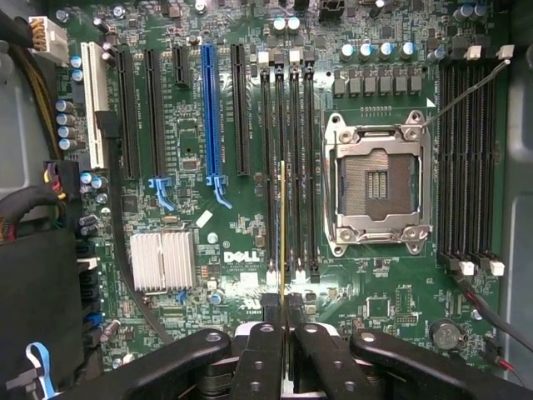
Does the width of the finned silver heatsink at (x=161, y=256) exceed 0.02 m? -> Yes
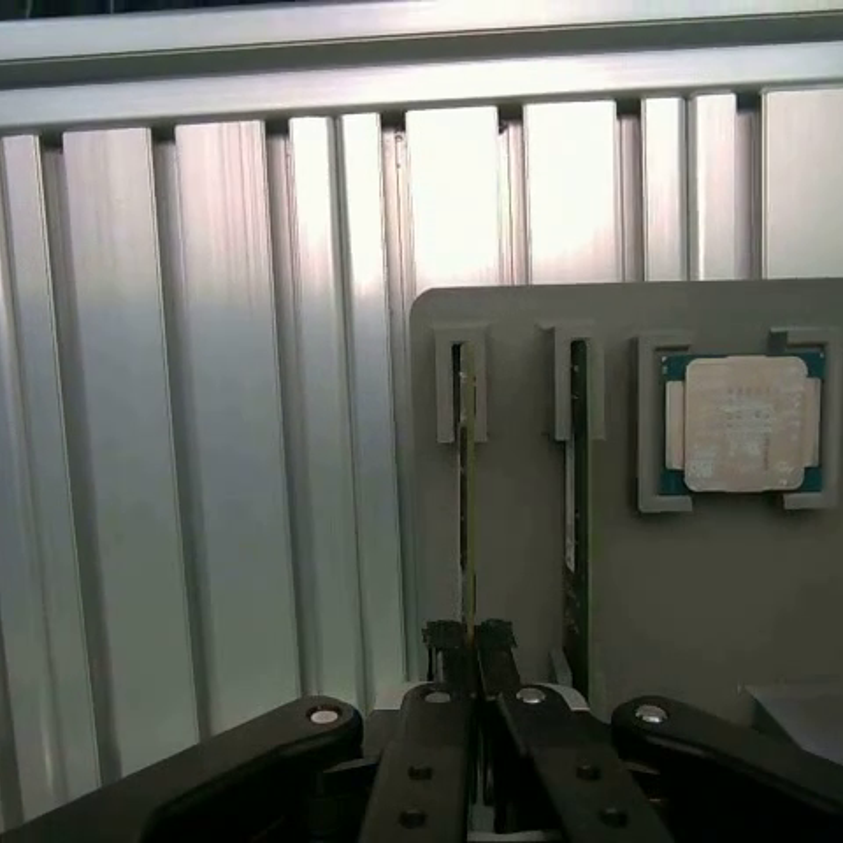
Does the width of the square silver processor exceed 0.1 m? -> No
